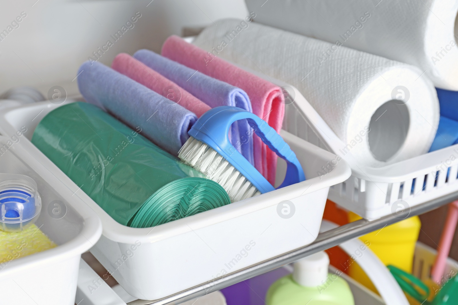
From the lens, the paper towel roll at pixel (340, 89) is about 0.57 m away.
From the lens, the roll of green garbage bag at pixel (123, 167) is about 0.49 m away.
From the lens, the blue scrub brush at pixel (227, 157) is about 0.49 m away.
From the lens, the yellow detergent bottle at pixel (389, 246) is about 0.71 m away.
From the lens, the rolled blue cleaning cloth at pixel (206, 94) is about 0.56 m away.
From the lens, the rolled pink cleaning cloth at pixel (245, 82) is about 0.57 m away.
The photo places the point at (203, 92) at a depth of 0.56 m.
Along the camera's viewing axis, the point at (71, 51) is 0.82 m out.
